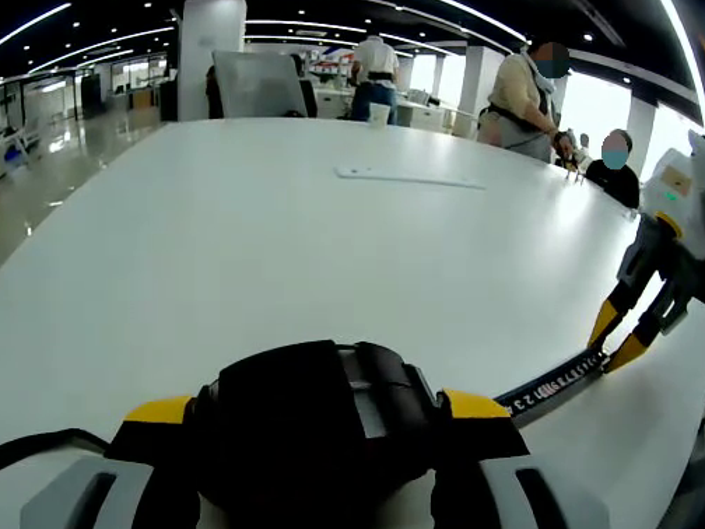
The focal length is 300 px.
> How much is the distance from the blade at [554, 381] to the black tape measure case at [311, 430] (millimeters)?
199 mm
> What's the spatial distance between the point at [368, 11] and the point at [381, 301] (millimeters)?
6051 mm
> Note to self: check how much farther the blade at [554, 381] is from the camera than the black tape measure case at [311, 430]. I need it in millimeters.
106 mm
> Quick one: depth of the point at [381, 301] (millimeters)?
234 mm
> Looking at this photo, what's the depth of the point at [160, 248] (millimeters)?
241 mm
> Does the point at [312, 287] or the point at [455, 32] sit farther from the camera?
the point at [455, 32]
